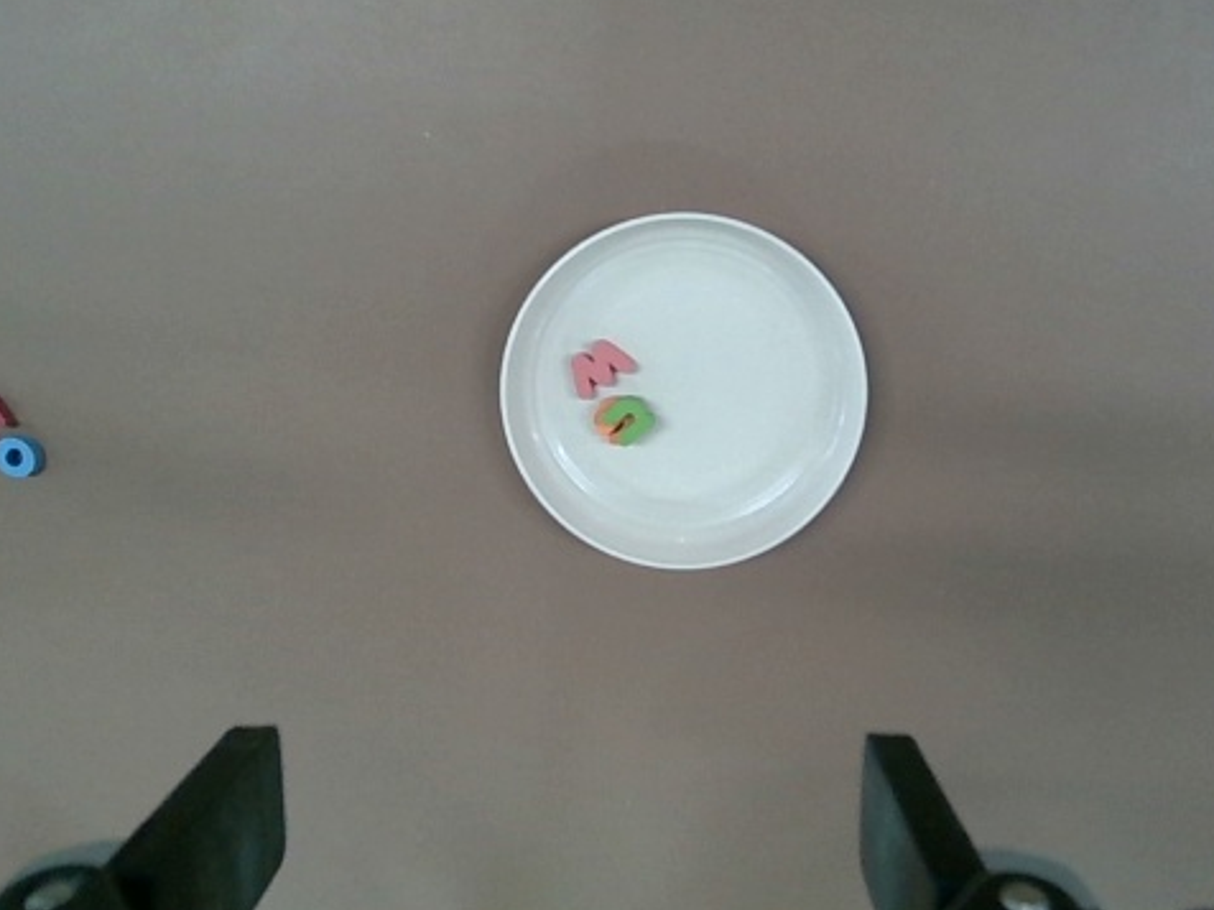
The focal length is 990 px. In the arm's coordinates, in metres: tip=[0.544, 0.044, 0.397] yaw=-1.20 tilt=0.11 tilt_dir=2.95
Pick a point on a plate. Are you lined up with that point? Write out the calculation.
Plate: pixel (738, 340)
Spot straight below the gripper: (662, 354)
Gap right in the image ≈ 0.043 m
Gap up in the image ≈ 0.008 m
Image right, in the arm's axes = (cos(yaw), sin(yaw)) = (cos(-1.20), sin(-1.20)) = (0.362, -0.932)
Image up, in the arm's axes = (-sin(yaw), cos(yaw)) = (0.932, 0.362)
Move = gap right × image right + gap up × image up = 0.043 × (0.362, -0.932) + 0.008 × (0.932, 0.362) = (0.023, -0.037) m
Goal = tip + move = (0.544, 0.044) + (0.023, -0.037) = (0.567, 0.007) m
Length of the move = √(0.023² + (-0.037)²) = 0.044 m
Lined up (within 0.02 m)? 0.044 ≥ 0.02, so no
